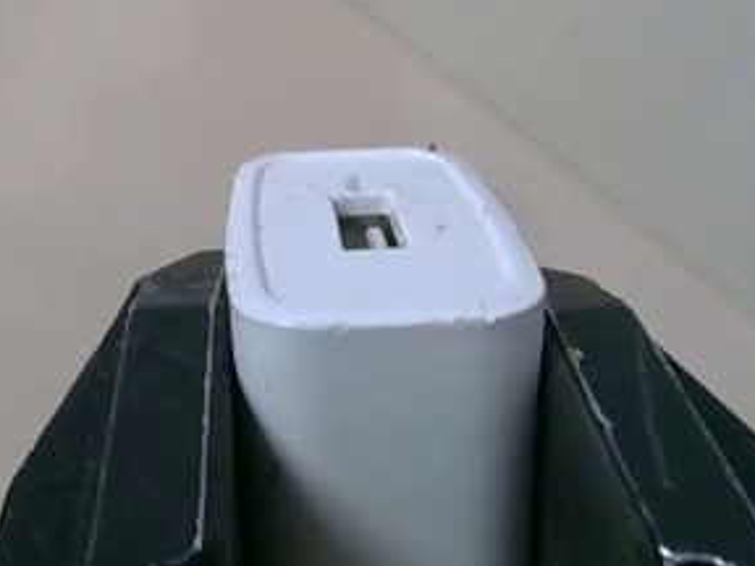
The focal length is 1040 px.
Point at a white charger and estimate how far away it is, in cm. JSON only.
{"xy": [381, 276], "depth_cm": 7.3}
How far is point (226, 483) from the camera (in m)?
0.06
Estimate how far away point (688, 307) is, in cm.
25.6
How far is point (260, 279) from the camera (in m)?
0.07
